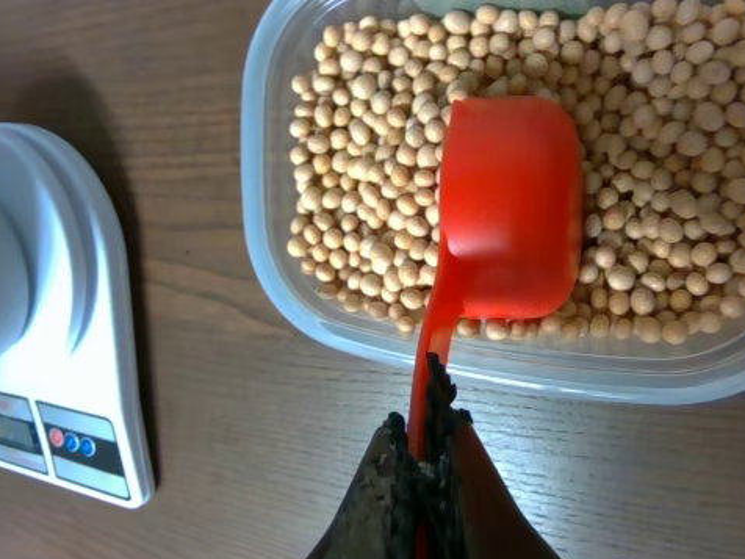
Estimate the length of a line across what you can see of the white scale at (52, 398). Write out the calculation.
Real size ≈ 21.9 cm
Edges: (5, 124), (74, 490)
Apparent size = √((74 - 5)² + (490 - 124)²) = 372 px
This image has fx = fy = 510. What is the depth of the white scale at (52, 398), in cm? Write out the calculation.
Distance from the camera = focal length × real size / apparent size = 510 × 21.9 / 372 = 30.0 cm
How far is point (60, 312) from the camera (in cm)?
26.0
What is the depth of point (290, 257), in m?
0.165
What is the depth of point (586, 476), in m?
0.207
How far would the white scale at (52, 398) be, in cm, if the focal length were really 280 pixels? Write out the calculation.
Distance from the camera = focal length × real size / apparent size = 280 × 21.9 / 372 = 16.5 cm
